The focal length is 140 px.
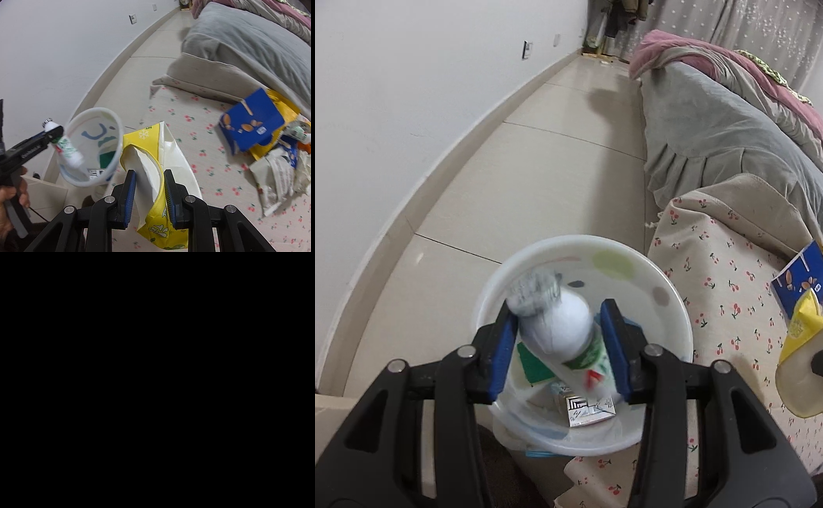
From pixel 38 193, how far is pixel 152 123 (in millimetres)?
570

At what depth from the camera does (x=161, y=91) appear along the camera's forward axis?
274 millimetres

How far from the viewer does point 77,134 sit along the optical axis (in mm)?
326

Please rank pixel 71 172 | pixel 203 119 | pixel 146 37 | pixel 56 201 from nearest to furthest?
pixel 203 119
pixel 71 172
pixel 56 201
pixel 146 37

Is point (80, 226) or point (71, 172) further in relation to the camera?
point (71, 172)

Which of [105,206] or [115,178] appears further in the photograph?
[115,178]

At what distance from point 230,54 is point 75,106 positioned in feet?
2.393

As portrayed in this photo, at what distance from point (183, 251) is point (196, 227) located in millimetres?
159

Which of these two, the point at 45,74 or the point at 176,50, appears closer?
the point at 45,74

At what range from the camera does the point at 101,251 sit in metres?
0.034

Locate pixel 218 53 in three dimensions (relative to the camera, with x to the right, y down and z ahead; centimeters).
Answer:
(10.2, -12.1, 18.2)

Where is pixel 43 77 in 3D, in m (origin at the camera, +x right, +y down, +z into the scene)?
(-0.494, -0.234, 0.424)

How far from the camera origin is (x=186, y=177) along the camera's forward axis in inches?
4.48

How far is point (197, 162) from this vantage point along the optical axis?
7.80 inches

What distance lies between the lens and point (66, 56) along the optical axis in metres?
0.506

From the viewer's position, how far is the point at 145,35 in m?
1.063

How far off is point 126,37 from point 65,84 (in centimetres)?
60.7

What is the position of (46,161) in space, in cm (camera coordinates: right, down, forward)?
(-55.4, 16.5, 50.9)

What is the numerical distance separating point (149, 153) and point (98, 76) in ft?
2.611

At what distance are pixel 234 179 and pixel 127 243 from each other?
0.196 m

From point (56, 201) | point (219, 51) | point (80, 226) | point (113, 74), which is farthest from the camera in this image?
point (113, 74)

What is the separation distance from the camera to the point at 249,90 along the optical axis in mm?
185

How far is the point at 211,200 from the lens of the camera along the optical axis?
0.165 m
